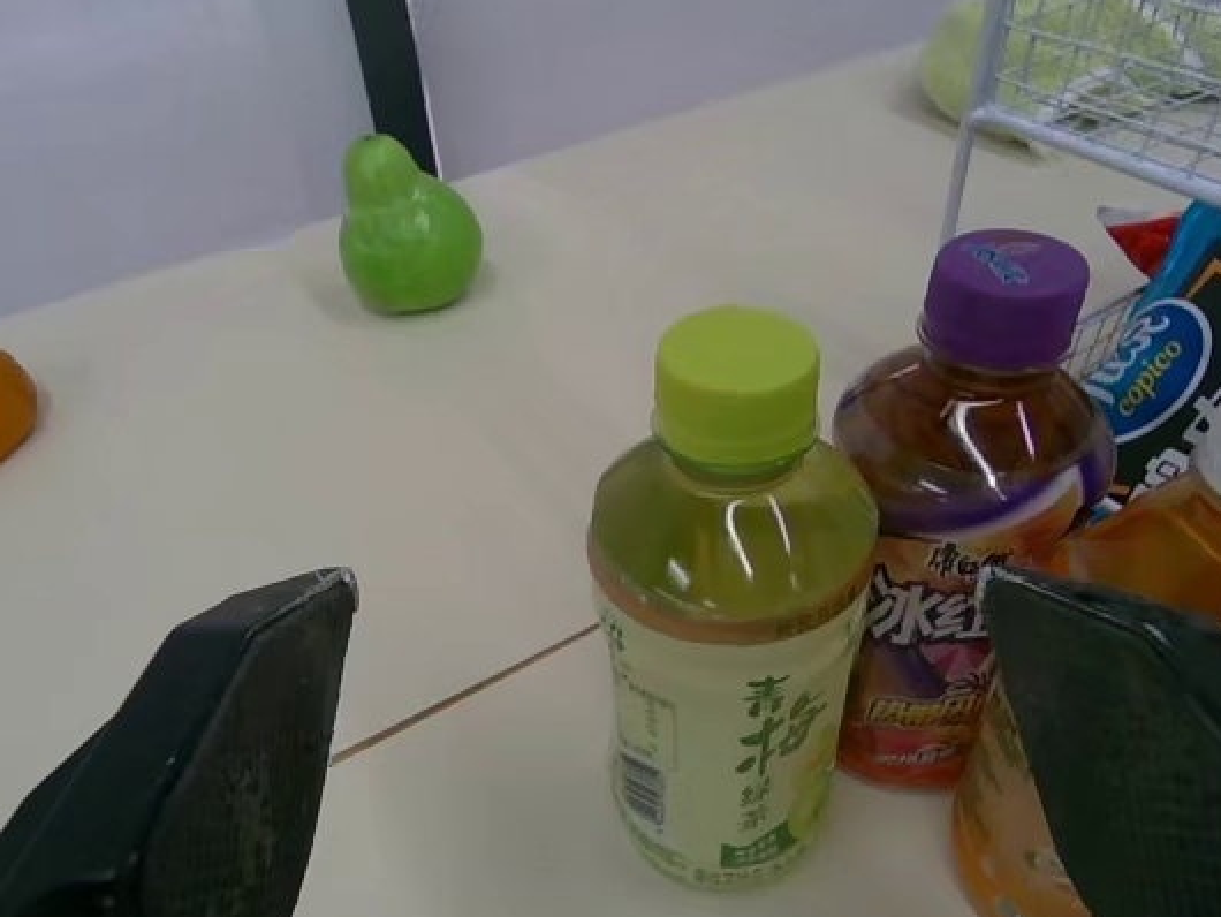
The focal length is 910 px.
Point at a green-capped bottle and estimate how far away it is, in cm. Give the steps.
Pixel: (731, 602)
Edges: (592, 579), (861, 618)
Apparent span = √((861 − 592)² + (618 − 579)²) = 272 px
Actual span ≈ 5.6 cm
Distance = focal length × actual span ÷ apparent span = 910 × 5.6 ÷ 272 = 18.7 cm
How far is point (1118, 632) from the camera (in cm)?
7.7
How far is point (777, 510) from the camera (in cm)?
17.1
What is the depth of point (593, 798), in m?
0.268
